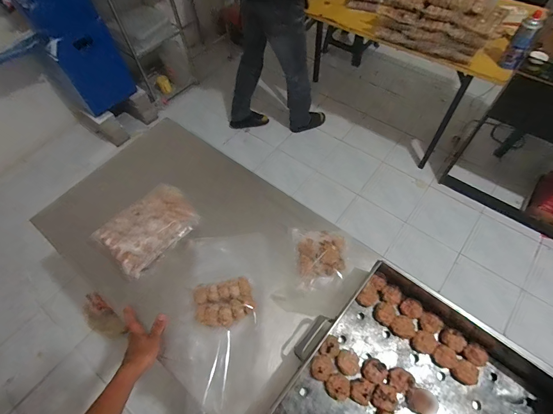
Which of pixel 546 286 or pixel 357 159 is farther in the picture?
pixel 357 159

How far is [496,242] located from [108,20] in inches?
100.89

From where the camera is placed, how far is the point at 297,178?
2228mm

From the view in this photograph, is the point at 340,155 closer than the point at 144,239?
No

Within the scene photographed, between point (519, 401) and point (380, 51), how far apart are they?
2388 mm

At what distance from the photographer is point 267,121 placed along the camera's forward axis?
6.852 ft

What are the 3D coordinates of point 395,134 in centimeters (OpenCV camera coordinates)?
(100.6, -61.1, 258.4)

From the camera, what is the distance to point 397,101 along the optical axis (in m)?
2.473

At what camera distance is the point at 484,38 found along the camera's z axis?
1.135 m

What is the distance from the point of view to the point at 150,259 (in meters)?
0.748

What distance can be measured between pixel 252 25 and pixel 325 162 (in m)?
0.961

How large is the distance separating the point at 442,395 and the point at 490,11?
49.26 inches

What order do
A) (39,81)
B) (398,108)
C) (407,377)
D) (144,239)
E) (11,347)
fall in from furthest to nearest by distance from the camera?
1. (398,108)
2. (39,81)
3. (11,347)
4. (144,239)
5. (407,377)

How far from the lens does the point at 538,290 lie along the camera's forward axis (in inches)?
59.14

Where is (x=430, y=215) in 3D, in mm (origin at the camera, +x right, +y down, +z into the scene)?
(888, 51, 1762)

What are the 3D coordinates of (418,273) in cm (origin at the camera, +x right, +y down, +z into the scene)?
(75.1, 35.5, 162.6)

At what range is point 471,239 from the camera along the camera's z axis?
160.9cm

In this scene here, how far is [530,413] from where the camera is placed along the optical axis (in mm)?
567

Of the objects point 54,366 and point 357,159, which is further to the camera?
point 357,159

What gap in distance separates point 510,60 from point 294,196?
1.406 m

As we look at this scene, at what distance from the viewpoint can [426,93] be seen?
2270 mm

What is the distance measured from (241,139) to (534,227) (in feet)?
5.919

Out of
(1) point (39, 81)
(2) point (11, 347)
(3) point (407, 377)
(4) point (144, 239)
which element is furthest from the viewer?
(1) point (39, 81)
